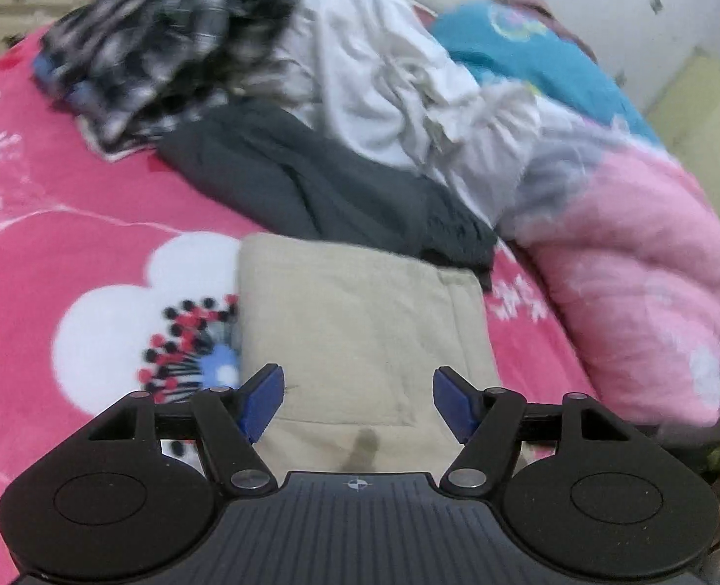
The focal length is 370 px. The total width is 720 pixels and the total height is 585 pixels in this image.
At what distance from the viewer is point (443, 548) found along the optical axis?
0.145 feet

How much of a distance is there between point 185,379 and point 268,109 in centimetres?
23.4

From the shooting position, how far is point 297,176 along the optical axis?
27.0cm

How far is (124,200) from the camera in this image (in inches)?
9.38

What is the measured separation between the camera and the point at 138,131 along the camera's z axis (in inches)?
10.22

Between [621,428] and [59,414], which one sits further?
[59,414]

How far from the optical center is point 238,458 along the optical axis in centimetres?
6.6

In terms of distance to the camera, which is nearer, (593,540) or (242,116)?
(593,540)

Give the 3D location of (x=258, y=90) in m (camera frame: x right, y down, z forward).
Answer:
(-0.092, -0.184, 0.289)

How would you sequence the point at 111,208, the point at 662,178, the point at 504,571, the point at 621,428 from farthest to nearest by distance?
1. the point at 662,178
2. the point at 111,208
3. the point at 621,428
4. the point at 504,571

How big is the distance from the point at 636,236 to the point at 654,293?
61 mm

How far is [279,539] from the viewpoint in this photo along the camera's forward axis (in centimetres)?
4.6

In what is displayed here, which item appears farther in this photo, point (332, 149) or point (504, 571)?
point (332, 149)

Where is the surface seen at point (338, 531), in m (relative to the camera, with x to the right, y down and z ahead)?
(-0.003, 0.037, 0.048)

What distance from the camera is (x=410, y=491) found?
58mm

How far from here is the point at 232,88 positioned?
0.286 m

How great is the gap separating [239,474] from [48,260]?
0.245 metres

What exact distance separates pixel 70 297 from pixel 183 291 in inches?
3.30

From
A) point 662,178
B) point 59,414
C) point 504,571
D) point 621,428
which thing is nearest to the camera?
point 504,571

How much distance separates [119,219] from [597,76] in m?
0.511

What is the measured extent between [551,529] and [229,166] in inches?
11.59

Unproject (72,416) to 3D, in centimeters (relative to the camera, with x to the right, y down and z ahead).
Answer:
(-16.5, 7.2, 15.4)

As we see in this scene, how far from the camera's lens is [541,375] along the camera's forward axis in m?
0.262
